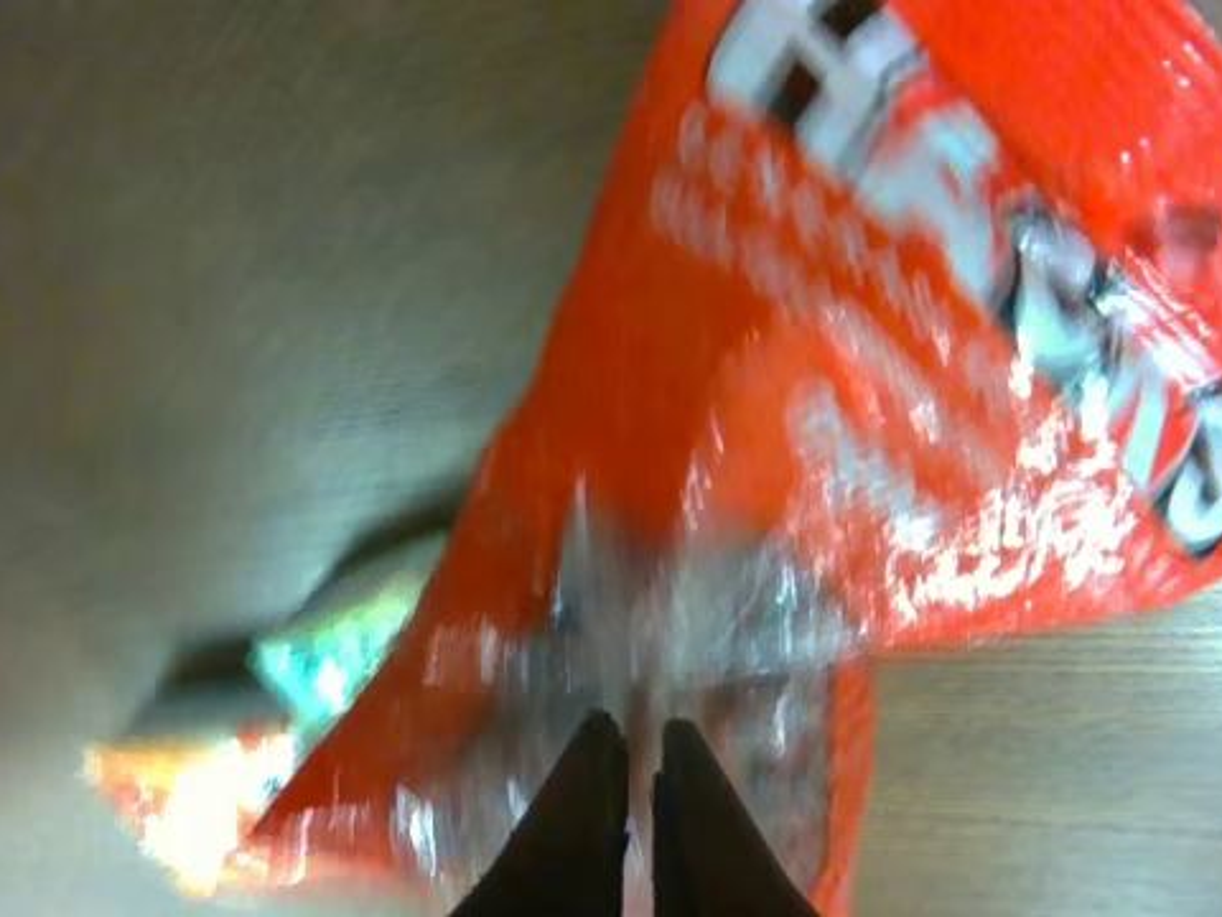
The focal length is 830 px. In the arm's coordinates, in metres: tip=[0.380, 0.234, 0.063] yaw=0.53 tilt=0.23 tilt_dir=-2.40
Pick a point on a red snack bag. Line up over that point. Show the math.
Red snack bag: pixel (1004, 340)
Going straight down, the gripper lands at: (721, 471)
Error right in the picture ≈ 0.040 m
Error up in the picture ≈ 0.035 m
Picture right, in the arm's axes = (cos(yaw), sin(yaw)) = (cos(0.53), sin(0.53)) = (0.863, 0.506)
Picture up, in the arm's axes = (-sin(yaw), cos(yaw)) = (-0.506, 0.863)
Move = error right * picture right + error up * picture up = 0.040 * (0.863, 0.506) + 0.035 * (-0.506, 0.863) = (0.017, 0.050) m
New position = tip + move = (0.380, 0.234) + (0.017, 0.050) = (0.397, 0.284) m
Length of the move = sqrt(0.017^2 + 0.050^2) = 0.053 m
Lined up before the move (within 0.02 m)? 0.053 >= 0.02, so no
